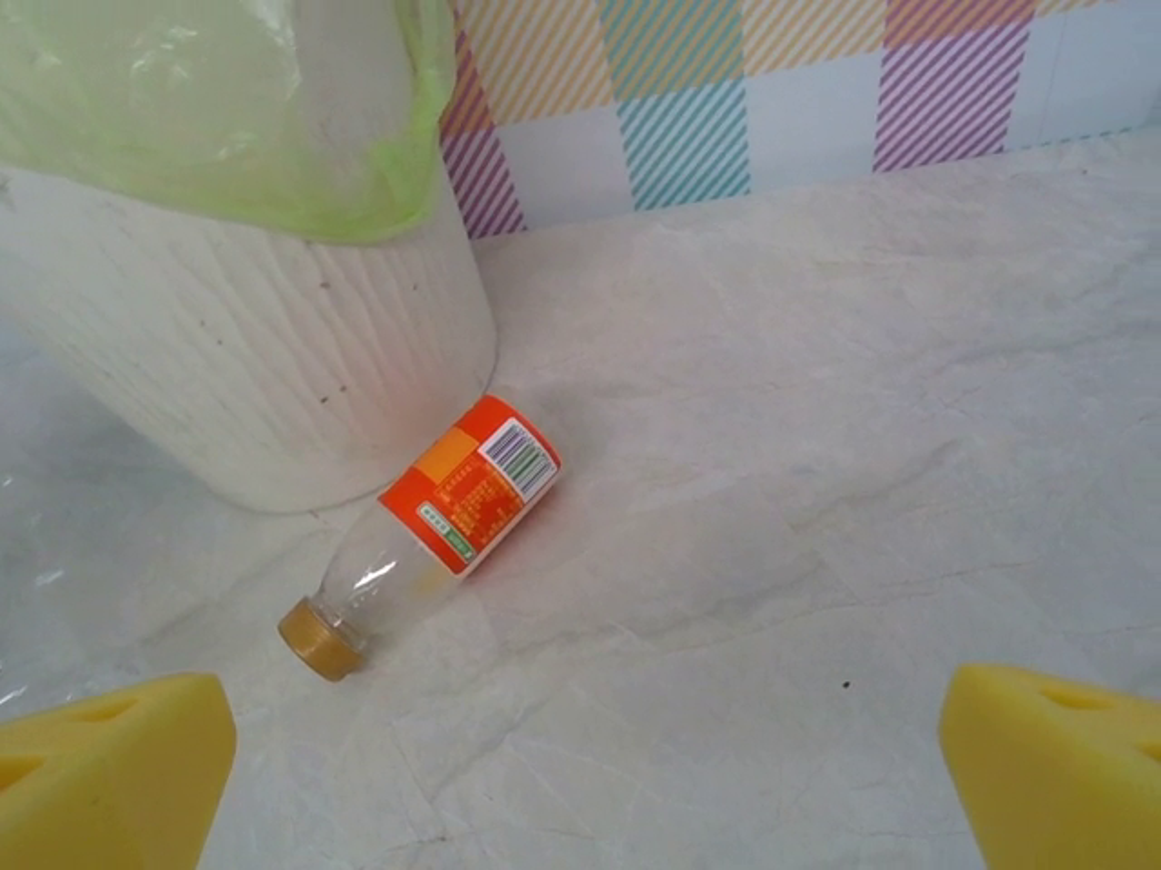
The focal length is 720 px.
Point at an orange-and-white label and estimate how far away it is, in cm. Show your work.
Location: (468, 488)
Edge pixels: (419, 537), (532, 425)
Span in the image = sqrt((532 - 419)^2 + (537 - 425)^2) = 159 px
Real span: about 7.4 cm
Depth = focal length * real span / span in the image = 720 * 7.4 / 159 = 33.5 cm
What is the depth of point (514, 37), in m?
0.462
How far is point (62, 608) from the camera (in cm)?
41.5
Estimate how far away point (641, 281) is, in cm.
48.3
